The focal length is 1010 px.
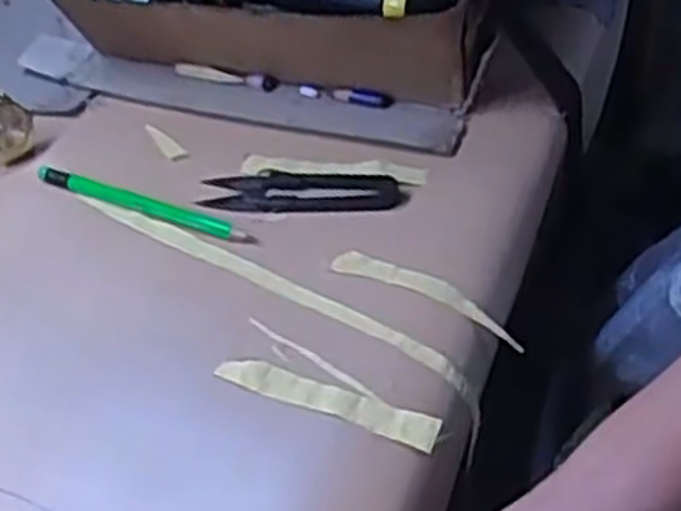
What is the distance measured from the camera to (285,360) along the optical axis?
0.427 m

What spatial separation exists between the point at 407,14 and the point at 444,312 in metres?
0.148

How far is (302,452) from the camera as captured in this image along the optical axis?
1.298 feet

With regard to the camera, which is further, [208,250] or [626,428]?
[208,250]

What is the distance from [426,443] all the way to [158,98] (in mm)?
263

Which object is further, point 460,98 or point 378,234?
point 460,98

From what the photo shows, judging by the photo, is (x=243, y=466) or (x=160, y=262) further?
(x=160, y=262)

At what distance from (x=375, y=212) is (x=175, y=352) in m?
0.115

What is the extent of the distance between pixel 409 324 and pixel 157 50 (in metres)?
0.225

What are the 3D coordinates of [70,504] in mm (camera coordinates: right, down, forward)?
(-104, 96, 394)

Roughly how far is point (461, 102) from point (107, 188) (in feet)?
0.602

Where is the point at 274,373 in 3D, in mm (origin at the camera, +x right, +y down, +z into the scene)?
(-27, 49, 422)

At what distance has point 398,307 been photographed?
439 millimetres

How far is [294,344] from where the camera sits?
1.420 ft

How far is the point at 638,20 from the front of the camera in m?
0.890

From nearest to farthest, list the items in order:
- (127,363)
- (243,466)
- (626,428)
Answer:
(626,428) → (243,466) → (127,363)

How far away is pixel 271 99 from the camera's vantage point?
1.805 ft

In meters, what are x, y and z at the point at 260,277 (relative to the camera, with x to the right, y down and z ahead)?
(-0.036, 0.010, 0.462)

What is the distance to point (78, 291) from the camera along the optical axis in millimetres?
470

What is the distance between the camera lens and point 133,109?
21.76 inches

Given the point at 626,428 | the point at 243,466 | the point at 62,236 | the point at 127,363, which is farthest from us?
the point at 62,236

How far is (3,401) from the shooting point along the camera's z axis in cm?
42.8

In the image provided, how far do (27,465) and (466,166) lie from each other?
248mm
